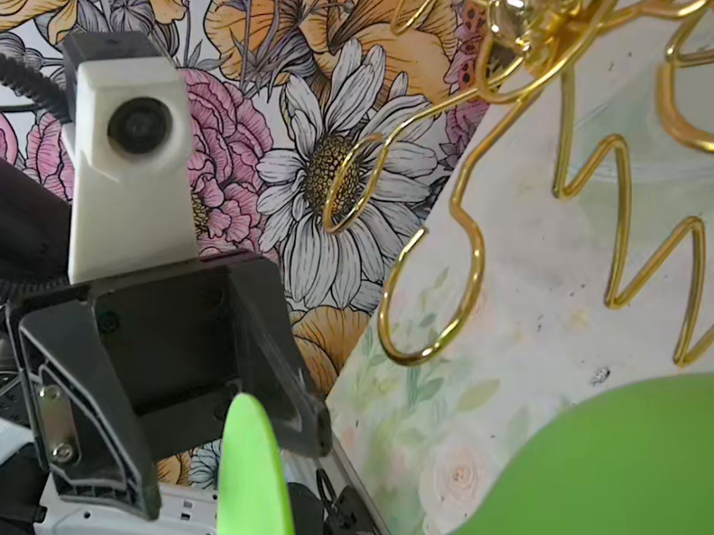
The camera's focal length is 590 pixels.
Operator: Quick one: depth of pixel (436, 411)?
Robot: 0.637 m
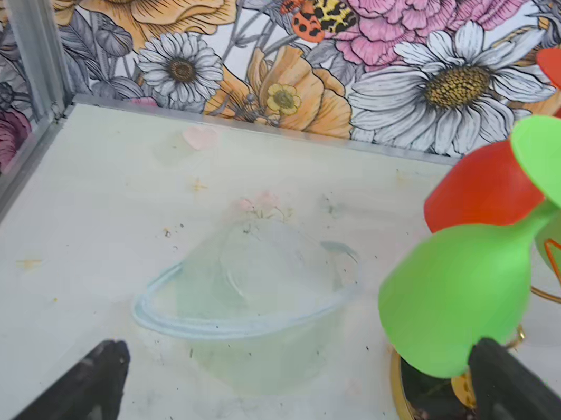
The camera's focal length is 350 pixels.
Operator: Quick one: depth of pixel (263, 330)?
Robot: 0.410 m
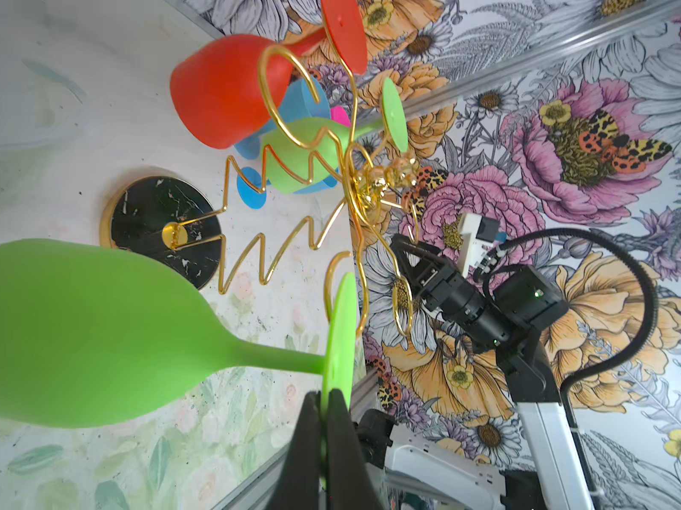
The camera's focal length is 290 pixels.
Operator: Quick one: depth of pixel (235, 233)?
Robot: 0.488 m
